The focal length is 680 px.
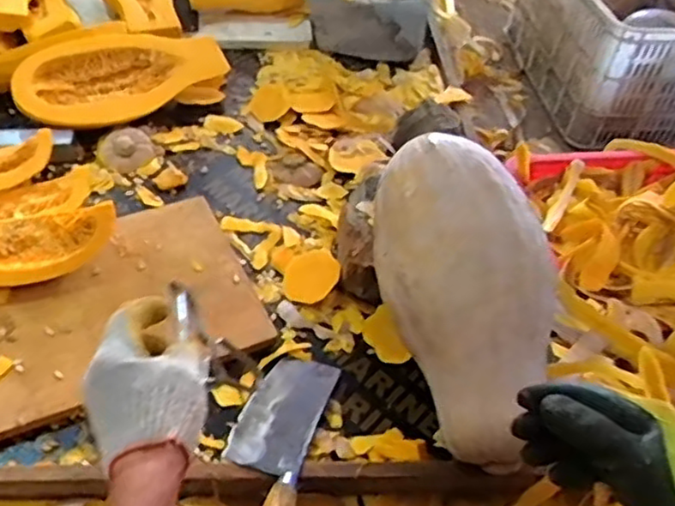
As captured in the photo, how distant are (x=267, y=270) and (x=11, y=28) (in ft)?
2.080

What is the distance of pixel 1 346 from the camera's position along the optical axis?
783mm

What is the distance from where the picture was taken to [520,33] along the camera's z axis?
2154 millimetres

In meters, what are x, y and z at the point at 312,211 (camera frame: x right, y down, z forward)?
(-0.038, -0.062, 1.026)

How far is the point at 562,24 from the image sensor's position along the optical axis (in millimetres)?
1929

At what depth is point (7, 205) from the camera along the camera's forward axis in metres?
0.939

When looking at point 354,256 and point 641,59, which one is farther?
point 641,59

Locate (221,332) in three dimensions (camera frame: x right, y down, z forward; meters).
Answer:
(-0.148, 0.102, 0.868)

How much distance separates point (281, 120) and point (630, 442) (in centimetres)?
82.4

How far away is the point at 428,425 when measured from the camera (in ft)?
2.686

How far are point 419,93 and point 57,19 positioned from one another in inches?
25.55

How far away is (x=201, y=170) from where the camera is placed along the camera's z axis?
107.3 cm

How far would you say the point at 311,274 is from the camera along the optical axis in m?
0.932

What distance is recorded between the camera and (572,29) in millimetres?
1900

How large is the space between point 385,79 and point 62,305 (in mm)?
729

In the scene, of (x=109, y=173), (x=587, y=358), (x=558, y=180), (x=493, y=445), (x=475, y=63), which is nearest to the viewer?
(x=493, y=445)

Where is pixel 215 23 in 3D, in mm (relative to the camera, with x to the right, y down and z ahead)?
(-239, -451, 1331)

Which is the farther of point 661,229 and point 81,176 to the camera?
point 661,229

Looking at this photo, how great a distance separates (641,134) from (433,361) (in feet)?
4.708

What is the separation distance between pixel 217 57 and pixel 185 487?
735 mm

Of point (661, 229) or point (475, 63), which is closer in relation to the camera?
point (661, 229)

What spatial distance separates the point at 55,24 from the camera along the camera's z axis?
3.723ft

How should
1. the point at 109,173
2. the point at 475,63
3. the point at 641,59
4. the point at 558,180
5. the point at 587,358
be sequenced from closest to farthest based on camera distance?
the point at 587,358 → the point at 109,173 → the point at 558,180 → the point at 641,59 → the point at 475,63
